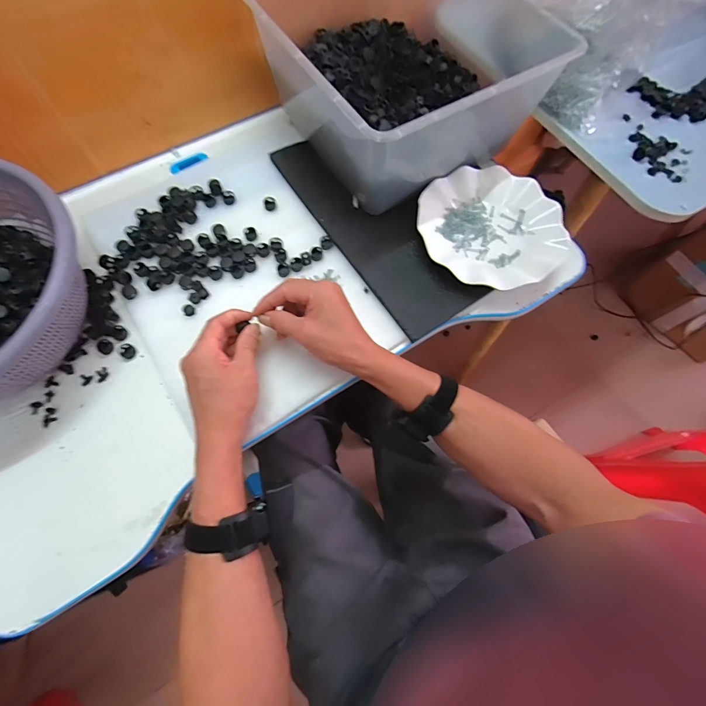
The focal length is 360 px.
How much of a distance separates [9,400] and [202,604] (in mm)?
324

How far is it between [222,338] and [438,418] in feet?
0.776

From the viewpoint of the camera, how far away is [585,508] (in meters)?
0.308

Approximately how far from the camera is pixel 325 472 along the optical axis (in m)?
0.556

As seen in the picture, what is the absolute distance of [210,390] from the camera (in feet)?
1.130

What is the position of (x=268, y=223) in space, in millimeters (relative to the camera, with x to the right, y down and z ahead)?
(-113, -174, 482)

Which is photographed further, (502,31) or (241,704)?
(502,31)

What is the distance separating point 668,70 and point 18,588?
1177 millimetres

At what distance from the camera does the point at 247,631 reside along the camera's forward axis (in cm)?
29.3

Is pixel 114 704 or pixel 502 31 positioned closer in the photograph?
pixel 502 31

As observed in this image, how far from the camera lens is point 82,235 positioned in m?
0.472

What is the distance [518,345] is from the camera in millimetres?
1214

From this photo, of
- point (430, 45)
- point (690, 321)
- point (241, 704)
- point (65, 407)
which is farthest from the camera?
point (690, 321)

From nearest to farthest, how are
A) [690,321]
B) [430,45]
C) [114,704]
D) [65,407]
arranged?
[65,407] → [430,45] → [114,704] → [690,321]

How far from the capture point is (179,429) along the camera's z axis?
40.6 centimetres

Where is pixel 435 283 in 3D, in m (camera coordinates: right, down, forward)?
(0.105, -0.088, 0.458)

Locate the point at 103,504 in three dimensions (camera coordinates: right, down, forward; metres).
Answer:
(-0.261, 0.158, 0.375)

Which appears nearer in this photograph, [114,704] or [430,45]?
[430,45]

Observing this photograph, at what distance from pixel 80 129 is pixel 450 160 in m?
0.484

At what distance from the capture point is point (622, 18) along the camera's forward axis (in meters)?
0.443

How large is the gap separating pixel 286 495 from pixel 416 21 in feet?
2.466

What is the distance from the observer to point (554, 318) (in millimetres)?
1154

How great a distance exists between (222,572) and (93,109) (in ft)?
1.867
